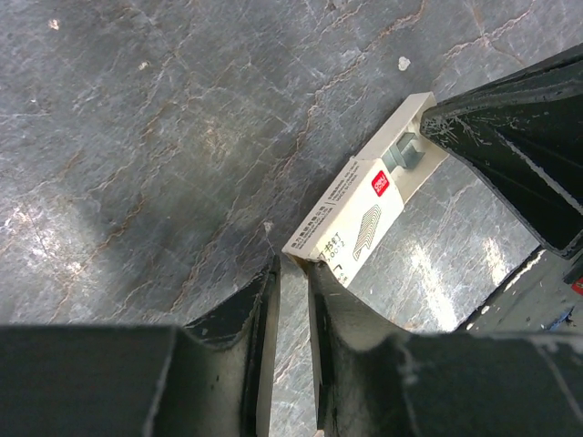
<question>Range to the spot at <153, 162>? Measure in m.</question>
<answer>0.126 m</answer>
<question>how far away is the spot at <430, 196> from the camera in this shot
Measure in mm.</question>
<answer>185 mm</answer>
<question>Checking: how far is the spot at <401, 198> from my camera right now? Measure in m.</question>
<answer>0.162 m</answer>
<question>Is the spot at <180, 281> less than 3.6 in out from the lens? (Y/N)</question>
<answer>N</answer>
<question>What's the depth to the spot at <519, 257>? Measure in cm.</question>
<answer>22.8 cm</answer>
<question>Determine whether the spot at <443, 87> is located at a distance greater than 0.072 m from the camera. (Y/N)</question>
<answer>Y</answer>
